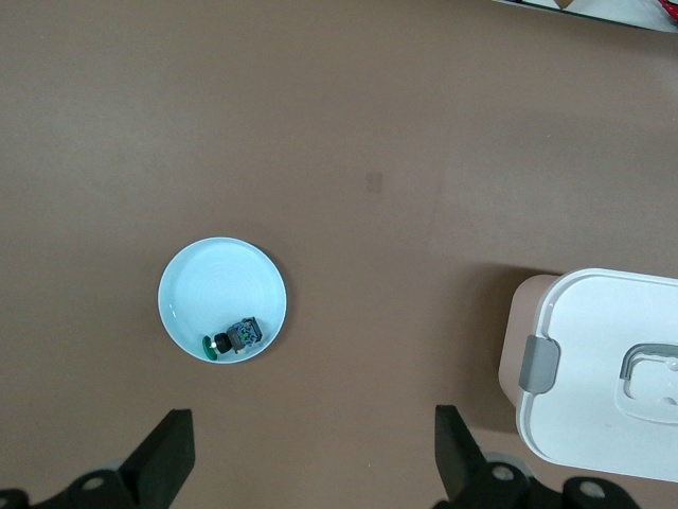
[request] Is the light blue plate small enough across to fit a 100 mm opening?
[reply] Nope
